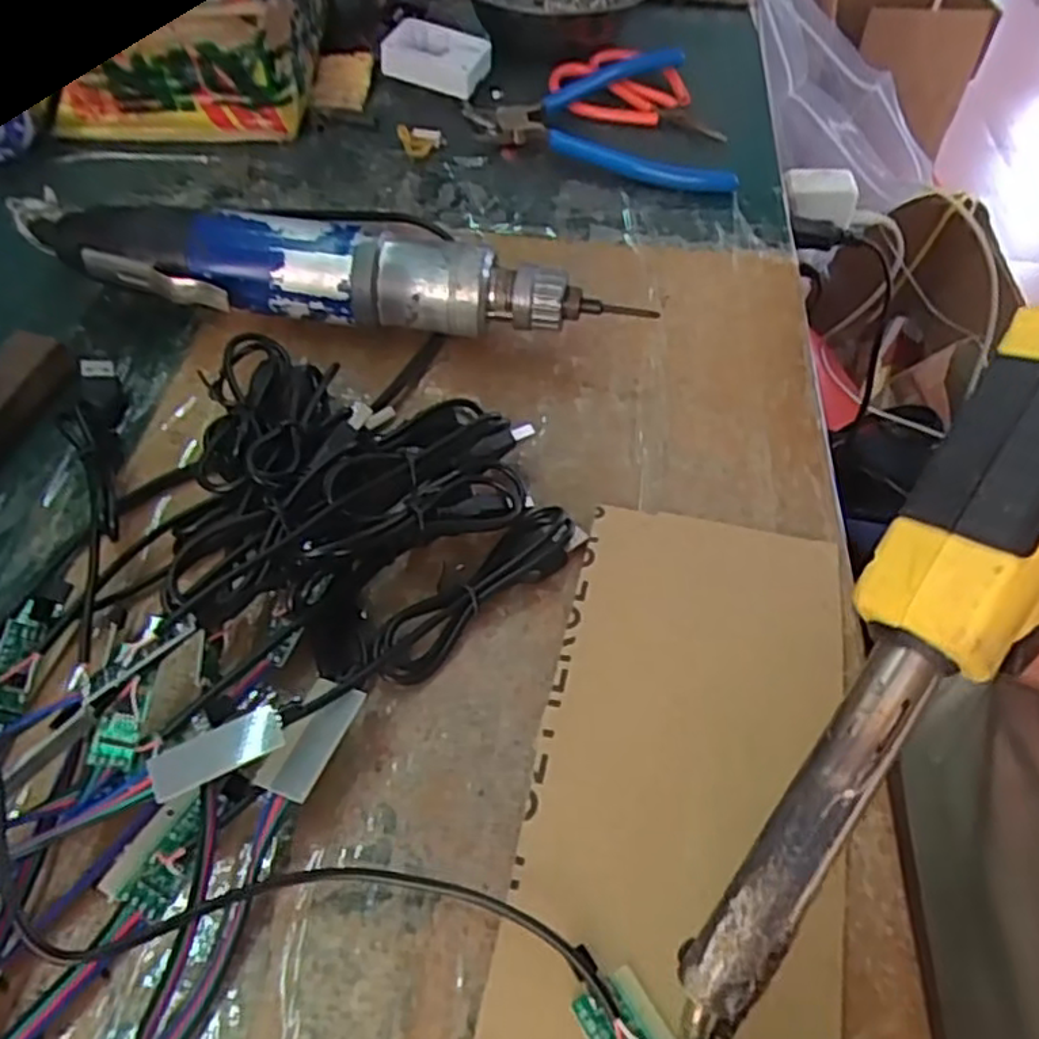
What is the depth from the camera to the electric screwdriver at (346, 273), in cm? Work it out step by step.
Edge pixels: (41, 243), (655, 311)
Real size parallel to the image plane: about 25.3 cm
Size in pixels = sqrt((655 - 41)^2 + (311 - 243)^2) = 618 px
Focal length: about 830 px
Depth = focal length * real size / size in pixels = 830 * 25.3 / 618 = 34.0 cm
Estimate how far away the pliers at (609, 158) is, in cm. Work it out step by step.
Edge pixels: (465, 104), (737, 188)
Real size parallel to the image plane: about 16.1 cm
Size in pixels = sqrt((737 - 465)^2 + (188 - 104)^2) = 285 px
Depth = focal length * real size / size in pixels = 830 * 16.1 / 285 = 46.9 cm
